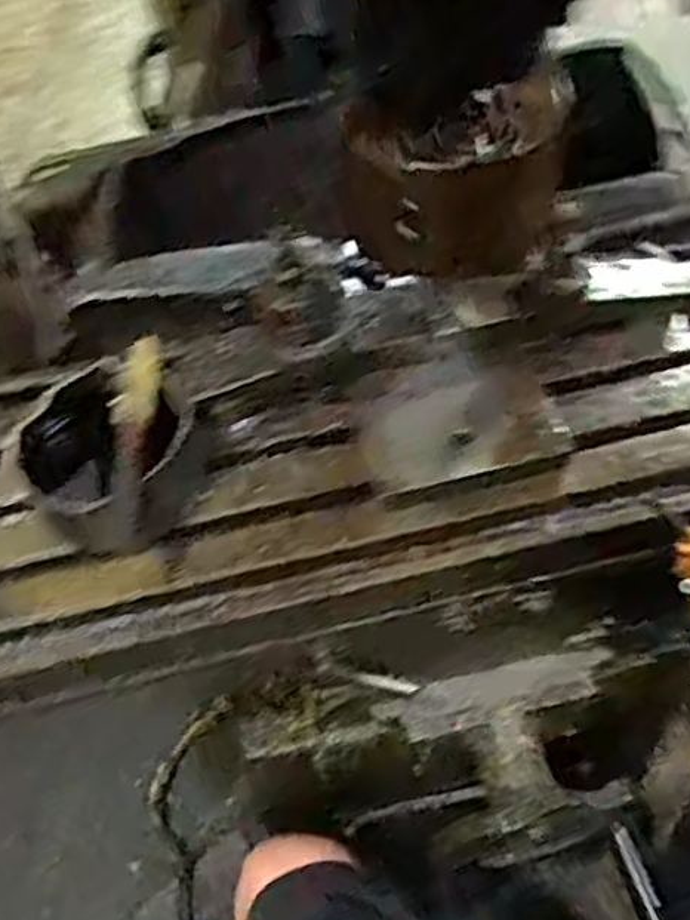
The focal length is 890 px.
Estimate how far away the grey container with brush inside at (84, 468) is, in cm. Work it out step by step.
Edges: (35, 506), (192, 408)
True size ≈ 11.5 cm
Size in pixels = sqrt((192 - 35)^2 + (506 - 408)^2) = 185 px
Depth = focal length * true size / size in pixels = 890 * 11.5 / 185 = 55.3 cm
